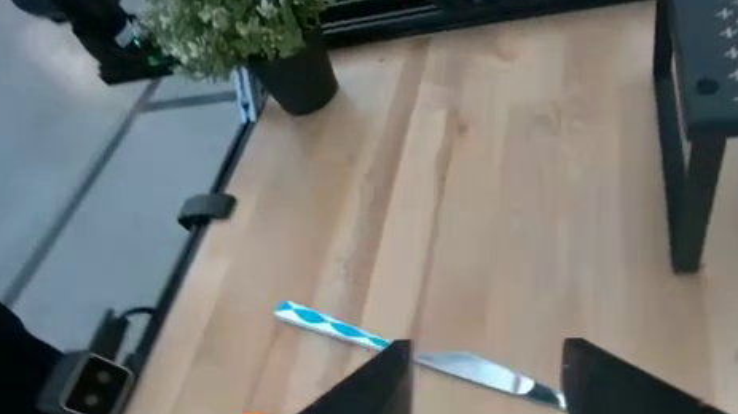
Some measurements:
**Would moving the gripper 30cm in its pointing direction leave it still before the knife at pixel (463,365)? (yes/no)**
No.

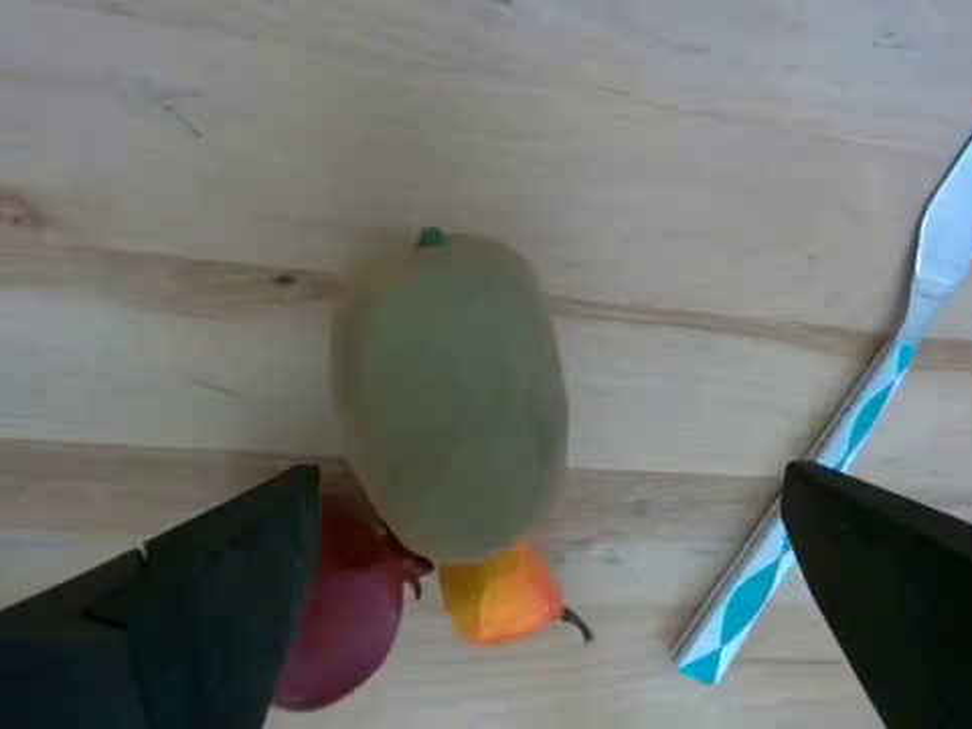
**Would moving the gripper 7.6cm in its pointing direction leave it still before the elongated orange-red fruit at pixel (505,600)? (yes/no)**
No.

